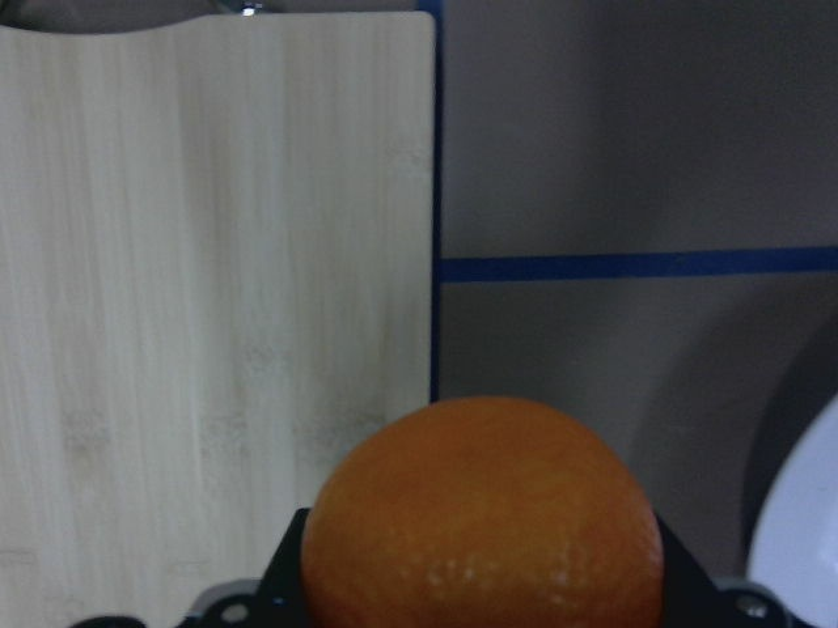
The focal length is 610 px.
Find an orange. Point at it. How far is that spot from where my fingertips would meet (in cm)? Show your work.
Where the fingertips would meet: pixel (469, 533), depth ~ 16.0 cm
Orange: pixel (485, 513), depth ~ 10.9 cm
Forward = object depth - fingertip depth = 10.9 - 16.0 = -5.1 cm
Right of the fingertips ~ -0.1 cm
Down from the fingertips ~ -2.2 cm
Distance = sqrt(forward**2 + right**2 + down**2) = sqrt((-5.1)**2 + (-0.1)**2 + (-2.2)**2) = 5.6 cm
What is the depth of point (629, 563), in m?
0.113
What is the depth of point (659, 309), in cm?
25.0
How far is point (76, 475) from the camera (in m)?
0.244
